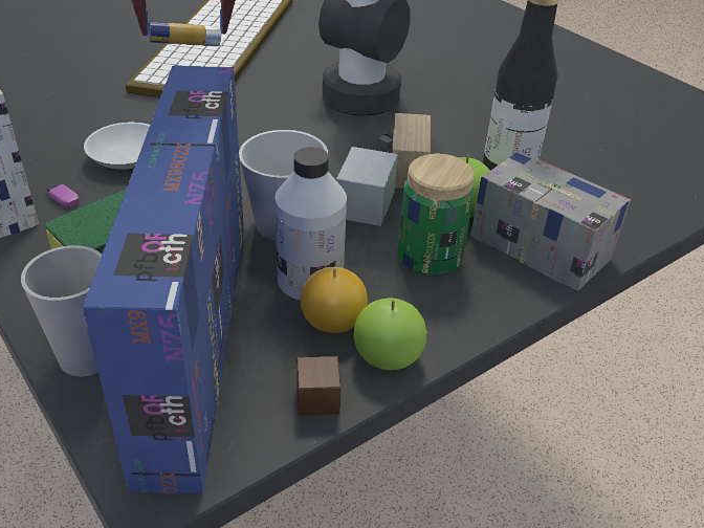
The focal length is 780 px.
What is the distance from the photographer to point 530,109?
2.629ft

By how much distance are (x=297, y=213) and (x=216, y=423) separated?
0.189 meters

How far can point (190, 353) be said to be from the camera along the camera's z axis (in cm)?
49.8

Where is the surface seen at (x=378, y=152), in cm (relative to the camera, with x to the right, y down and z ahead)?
(2.9, -12.1, 84.2)

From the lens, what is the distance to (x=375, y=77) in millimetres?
995

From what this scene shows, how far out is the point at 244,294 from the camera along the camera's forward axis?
2.411 ft

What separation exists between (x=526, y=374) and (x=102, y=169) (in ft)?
3.920

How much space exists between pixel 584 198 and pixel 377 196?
7.93 inches

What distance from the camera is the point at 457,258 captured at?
758mm

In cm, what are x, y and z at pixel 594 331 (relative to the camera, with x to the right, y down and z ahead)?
(58.9, 16.4, 191.4)

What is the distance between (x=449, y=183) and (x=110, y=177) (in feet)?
1.322

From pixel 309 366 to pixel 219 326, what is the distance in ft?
0.267

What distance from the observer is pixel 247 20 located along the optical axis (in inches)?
46.61

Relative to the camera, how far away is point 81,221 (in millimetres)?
759

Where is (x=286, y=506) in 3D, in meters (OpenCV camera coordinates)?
(-0.127, 0.470, 1.505)

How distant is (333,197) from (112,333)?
0.270 metres

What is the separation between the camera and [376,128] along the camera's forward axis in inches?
38.64

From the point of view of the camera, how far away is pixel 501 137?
0.832 m
